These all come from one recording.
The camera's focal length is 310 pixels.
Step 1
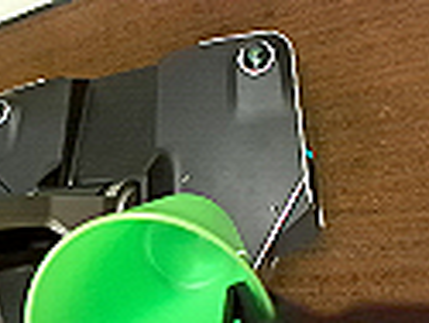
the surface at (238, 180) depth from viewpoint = 448 millimetres
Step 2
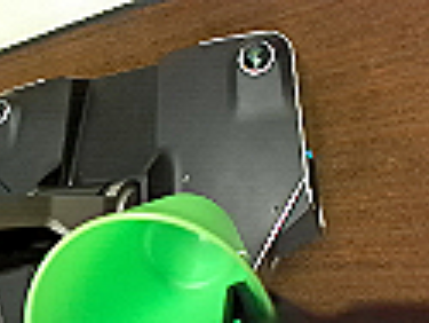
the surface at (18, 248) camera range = 314 millimetres
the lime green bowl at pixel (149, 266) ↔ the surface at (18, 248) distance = 215 millimetres
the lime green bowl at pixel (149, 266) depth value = 181 millimetres
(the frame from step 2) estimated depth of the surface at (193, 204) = 159 millimetres
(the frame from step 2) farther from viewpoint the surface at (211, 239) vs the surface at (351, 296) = The surface at (351, 296)
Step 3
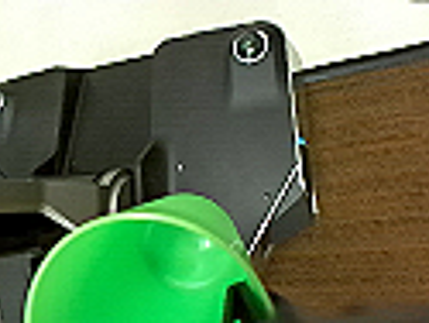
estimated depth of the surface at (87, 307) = 145 millimetres
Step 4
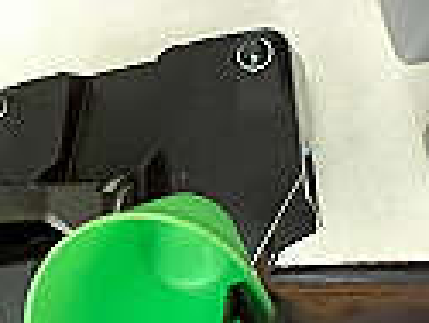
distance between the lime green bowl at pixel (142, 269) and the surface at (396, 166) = 659 millimetres
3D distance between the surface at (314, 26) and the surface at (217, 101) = 432 millimetres
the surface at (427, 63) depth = 693 millimetres
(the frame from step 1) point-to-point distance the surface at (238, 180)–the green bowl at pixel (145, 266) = 281 millimetres
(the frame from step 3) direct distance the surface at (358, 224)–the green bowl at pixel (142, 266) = 604 millimetres
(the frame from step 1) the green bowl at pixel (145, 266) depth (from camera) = 179 millimetres
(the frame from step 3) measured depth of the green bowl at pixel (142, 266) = 176 millimetres
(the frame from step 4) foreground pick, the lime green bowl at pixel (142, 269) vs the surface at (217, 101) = The lime green bowl at pixel (142, 269)
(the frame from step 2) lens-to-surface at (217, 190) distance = 452 millimetres
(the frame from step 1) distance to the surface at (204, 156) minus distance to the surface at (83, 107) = -142 millimetres
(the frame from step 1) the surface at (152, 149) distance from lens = 528 millimetres
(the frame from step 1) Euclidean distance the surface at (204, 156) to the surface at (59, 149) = 285 millimetres
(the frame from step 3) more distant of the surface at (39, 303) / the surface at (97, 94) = The surface at (97, 94)
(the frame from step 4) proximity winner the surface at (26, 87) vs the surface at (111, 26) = The surface at (26, 87)
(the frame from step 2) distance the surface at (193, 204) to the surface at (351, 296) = 456 millimetres
